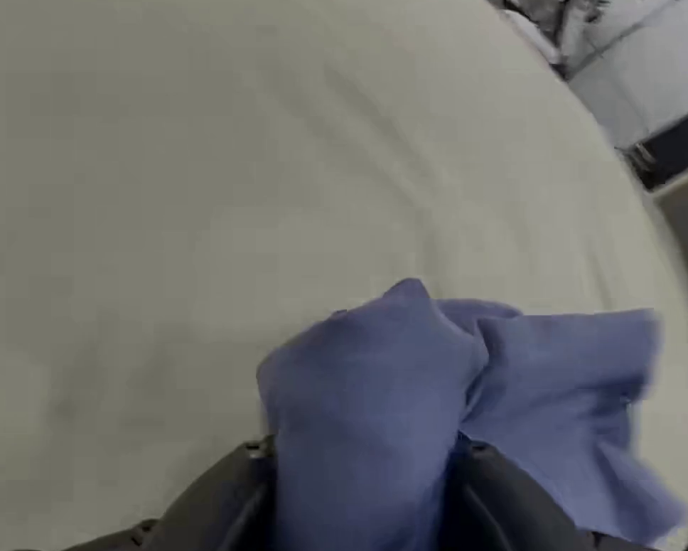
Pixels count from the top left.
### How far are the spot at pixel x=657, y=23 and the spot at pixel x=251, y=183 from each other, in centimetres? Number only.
393.4

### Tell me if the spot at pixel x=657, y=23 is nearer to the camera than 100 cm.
No.

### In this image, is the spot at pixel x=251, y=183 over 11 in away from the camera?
No.

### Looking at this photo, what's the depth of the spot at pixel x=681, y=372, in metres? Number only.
0.640

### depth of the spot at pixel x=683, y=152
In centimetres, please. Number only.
327.3

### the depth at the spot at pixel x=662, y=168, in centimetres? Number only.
347.5

